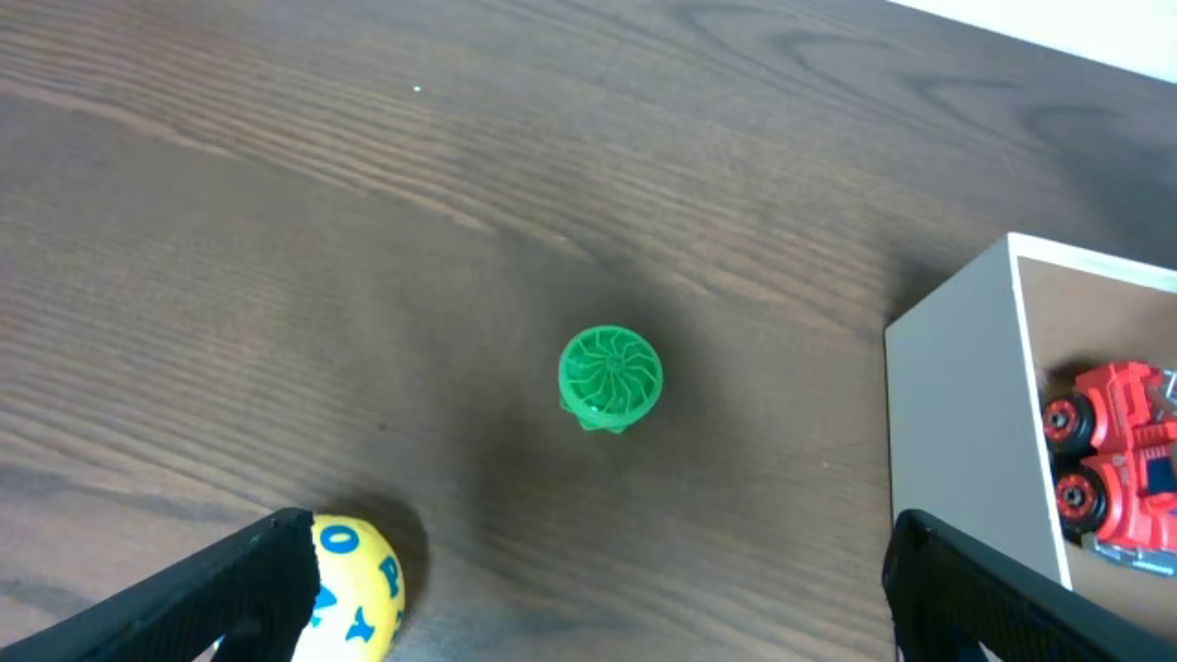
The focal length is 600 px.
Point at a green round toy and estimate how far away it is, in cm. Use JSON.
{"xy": [611, 366], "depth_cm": 29.5}
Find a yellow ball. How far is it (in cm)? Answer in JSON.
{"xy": [354, 626], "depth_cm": 20.5}
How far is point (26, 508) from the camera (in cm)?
25.6
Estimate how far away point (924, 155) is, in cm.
43.2
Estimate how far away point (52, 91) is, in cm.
35.5
